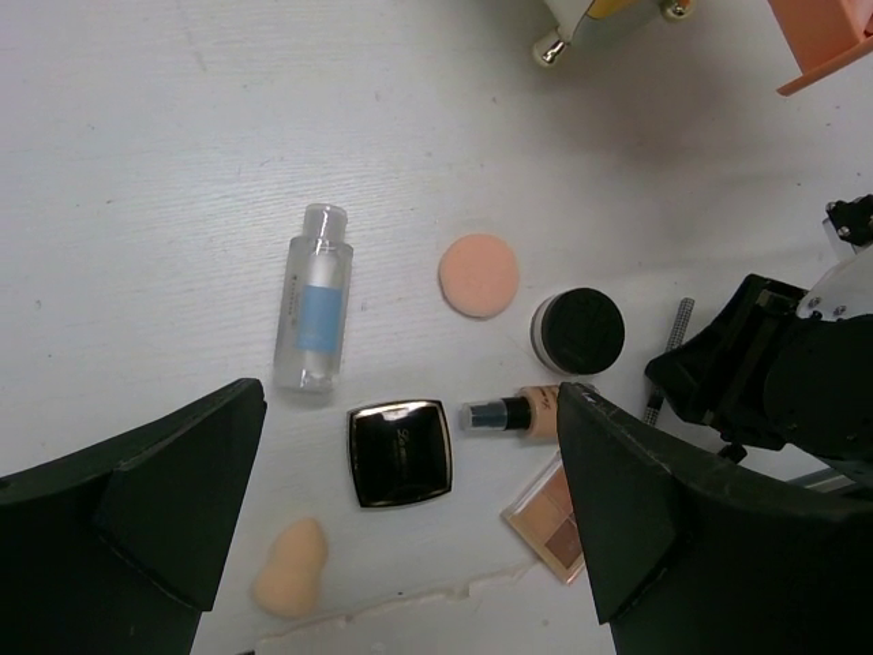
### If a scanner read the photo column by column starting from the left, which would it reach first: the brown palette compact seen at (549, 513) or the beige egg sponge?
the beige egg sponge

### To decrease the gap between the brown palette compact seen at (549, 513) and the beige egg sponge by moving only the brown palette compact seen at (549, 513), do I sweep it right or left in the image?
left

